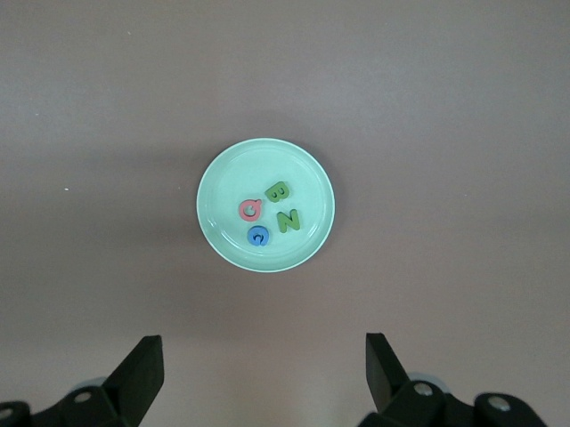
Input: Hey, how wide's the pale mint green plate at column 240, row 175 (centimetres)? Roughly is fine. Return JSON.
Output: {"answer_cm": 20}
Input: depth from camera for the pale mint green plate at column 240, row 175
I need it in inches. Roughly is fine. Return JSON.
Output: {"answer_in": 20}
